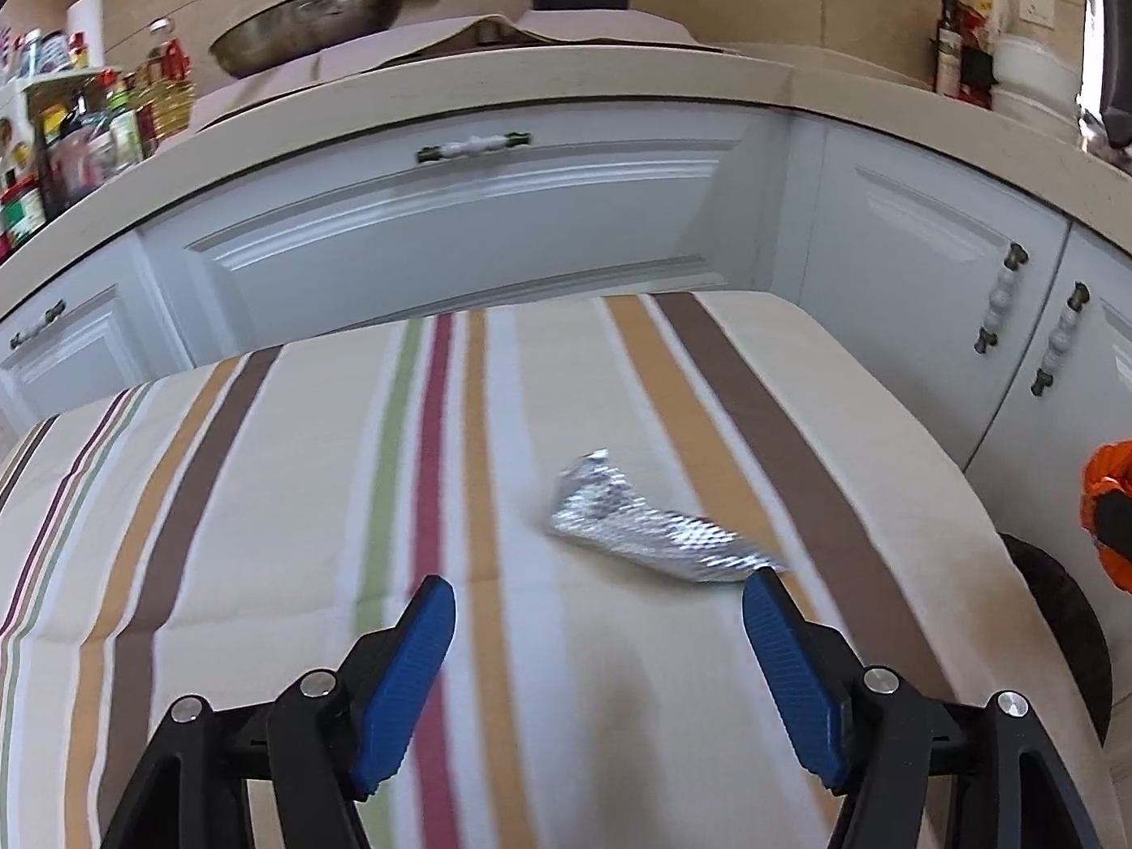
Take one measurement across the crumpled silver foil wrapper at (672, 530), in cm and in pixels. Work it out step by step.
Physical size ≈ 7.5 cm
Edges: (557, 483), (763, 567)
Apparent size = sqrt((763 - 557)^2 + (567 - 483)^2) = 222 px
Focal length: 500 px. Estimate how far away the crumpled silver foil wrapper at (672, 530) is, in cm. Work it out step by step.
Depth = focal length * physical size / apparent size = 500 * 7.5 / 222 = 16.9 cm
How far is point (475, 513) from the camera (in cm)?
18.5
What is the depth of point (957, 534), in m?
0.168
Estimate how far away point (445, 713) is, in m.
0.129
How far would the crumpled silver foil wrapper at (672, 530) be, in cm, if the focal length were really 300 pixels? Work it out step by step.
Depth = focal length * physical size / apparent size = 300 * 7.5 / 222 = 10.1 cm
